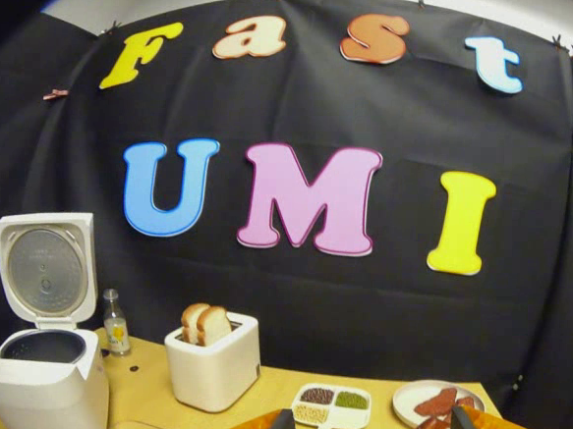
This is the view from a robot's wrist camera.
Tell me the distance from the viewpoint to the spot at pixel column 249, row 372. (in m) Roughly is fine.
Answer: 0.61m
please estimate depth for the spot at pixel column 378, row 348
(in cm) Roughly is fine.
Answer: 76cm
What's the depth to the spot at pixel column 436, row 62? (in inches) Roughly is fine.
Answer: 31in
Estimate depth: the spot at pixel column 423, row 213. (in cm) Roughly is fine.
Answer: 77cm
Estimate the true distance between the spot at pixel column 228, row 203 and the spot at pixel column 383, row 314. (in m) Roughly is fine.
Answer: 0.54m
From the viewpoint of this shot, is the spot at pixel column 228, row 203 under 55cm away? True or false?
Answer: False
